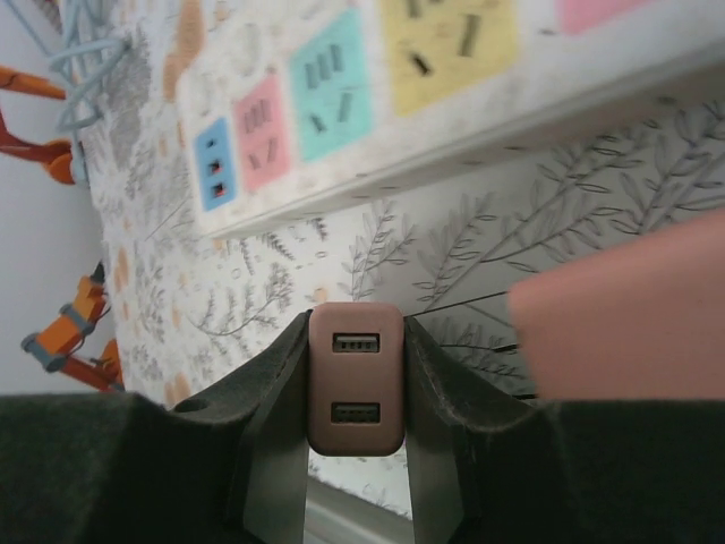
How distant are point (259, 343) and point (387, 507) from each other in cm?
11.0

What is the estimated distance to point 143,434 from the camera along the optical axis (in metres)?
0.042

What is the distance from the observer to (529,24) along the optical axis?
0.081 m

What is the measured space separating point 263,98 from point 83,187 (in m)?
0.574

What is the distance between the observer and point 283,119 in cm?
14.6

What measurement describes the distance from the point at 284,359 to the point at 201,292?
8.78 inches

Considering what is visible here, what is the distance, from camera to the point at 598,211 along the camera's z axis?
10.4cm

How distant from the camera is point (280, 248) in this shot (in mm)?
218

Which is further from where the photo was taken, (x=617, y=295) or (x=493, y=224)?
(x=493, y=224)

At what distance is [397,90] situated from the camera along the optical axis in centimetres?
10.7

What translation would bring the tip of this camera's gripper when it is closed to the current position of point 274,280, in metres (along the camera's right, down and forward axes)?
(-0.044, -0.014, 0.076)

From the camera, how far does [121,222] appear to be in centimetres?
45.1

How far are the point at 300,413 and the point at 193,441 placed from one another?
0.073m

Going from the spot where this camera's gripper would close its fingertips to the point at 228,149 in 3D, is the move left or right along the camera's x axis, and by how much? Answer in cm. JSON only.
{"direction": "left", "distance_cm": 5.3}

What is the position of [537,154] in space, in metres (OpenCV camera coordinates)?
(0.044, -0.030, 0.114)

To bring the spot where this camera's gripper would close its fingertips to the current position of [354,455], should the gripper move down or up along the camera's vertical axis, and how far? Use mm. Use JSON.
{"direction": "down", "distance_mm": 29}

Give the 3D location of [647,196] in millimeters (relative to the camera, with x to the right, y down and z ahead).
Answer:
(62, -16, 96)

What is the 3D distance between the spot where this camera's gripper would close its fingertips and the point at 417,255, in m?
0.031

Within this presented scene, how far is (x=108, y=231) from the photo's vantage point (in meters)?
0.502

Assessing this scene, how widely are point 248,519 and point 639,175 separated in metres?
0.103

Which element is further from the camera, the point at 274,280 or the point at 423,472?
the point at 274,280

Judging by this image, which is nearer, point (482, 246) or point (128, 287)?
point (482, 246)

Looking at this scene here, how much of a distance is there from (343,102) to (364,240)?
0.194ft

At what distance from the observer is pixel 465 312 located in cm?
13.8

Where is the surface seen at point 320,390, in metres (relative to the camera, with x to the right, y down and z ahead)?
(-0.012, 0.031, 0.115)

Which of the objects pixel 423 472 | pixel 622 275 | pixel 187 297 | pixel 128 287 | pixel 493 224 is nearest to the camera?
pixel 622 275

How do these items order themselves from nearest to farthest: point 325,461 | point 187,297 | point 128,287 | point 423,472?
point 423,472 → point 325,461 → point 187,297 → point 128,287
